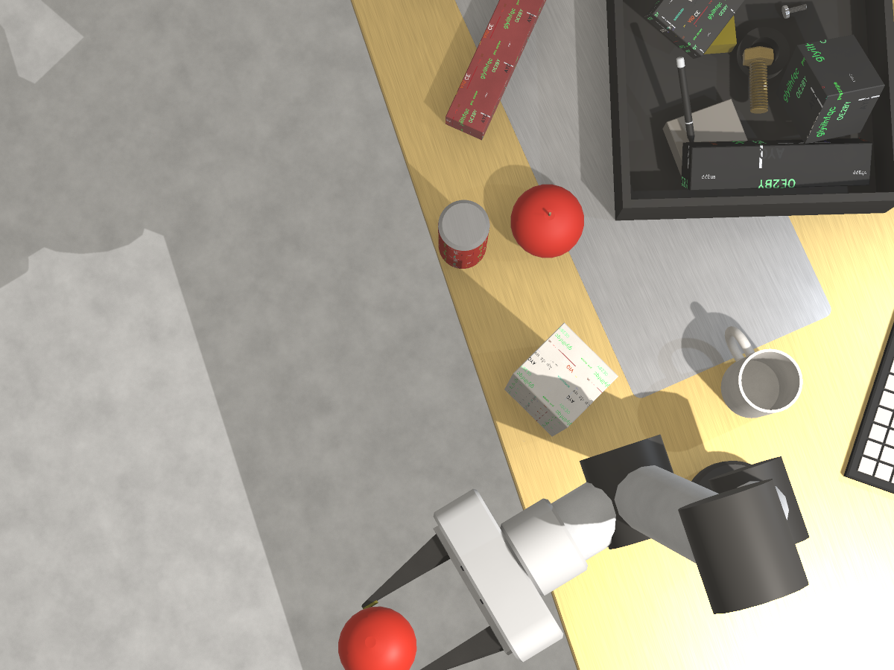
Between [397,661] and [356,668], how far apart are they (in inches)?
1.42

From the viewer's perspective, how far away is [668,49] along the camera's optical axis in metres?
1.757

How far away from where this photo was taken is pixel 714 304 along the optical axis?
5.674 feet

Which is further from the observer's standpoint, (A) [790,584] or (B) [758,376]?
(B) [758,376]

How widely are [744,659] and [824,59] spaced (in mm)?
647

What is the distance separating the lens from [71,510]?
2612mm

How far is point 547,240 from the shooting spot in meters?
1.670

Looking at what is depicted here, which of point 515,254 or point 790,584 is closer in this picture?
point 790,584

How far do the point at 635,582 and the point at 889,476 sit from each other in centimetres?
29.8

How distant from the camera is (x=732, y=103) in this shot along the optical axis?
5.631 feet

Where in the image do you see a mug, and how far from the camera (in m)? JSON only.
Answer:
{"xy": [759, 379], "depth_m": 1.717}

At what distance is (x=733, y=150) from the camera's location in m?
1.673

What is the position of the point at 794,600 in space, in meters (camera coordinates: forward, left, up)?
(1.696, -0.376, -0.288)

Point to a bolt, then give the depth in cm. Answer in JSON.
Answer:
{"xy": [758, 76], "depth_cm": 170.8}

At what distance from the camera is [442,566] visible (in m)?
2.603

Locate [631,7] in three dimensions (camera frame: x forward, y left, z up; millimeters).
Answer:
(1762, -207, 369)

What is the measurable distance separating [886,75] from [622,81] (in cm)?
28.6

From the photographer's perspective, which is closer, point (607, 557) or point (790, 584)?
point (790, 584)

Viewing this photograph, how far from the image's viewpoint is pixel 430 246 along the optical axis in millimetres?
2660
